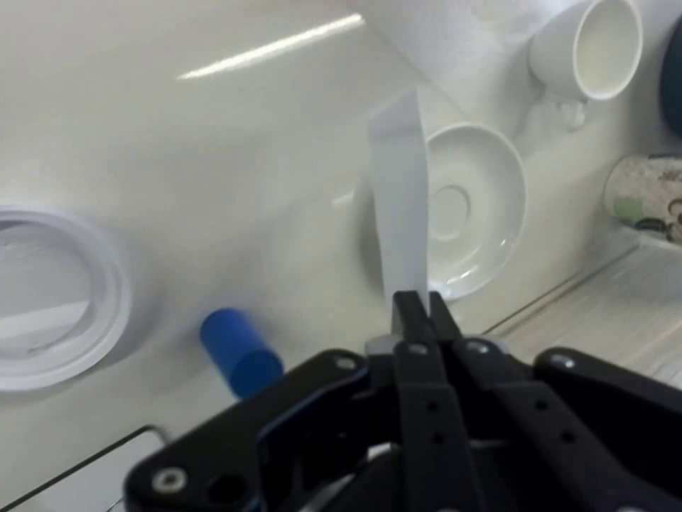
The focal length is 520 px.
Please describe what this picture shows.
A black robotic gripper holds a thin white strip above a pale surface on which various objects rest, including white tableware and a blue cylinder.

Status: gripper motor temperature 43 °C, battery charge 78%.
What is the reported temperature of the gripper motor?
It is 43 °C.

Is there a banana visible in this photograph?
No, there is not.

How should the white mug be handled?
Grasp it gently and avoid dropping it.

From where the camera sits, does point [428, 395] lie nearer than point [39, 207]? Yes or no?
yes

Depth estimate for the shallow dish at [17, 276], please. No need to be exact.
Depth: 25 cm.

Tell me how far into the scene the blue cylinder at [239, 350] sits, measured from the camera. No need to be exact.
About 26 cm.

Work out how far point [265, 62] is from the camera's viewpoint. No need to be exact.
Around 28 cm.

